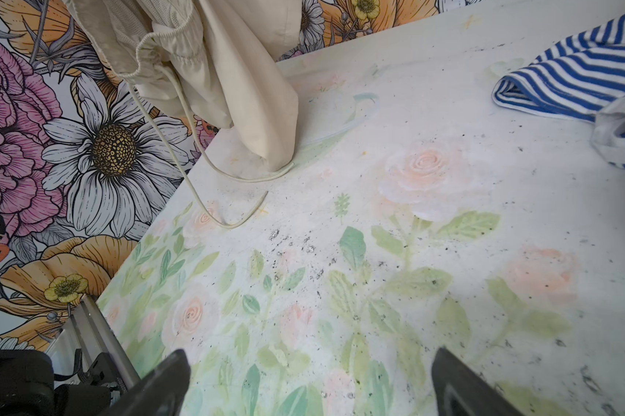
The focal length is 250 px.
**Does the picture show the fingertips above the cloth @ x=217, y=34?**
no

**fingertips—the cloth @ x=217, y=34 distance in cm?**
35 cm

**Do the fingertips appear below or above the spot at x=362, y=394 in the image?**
above

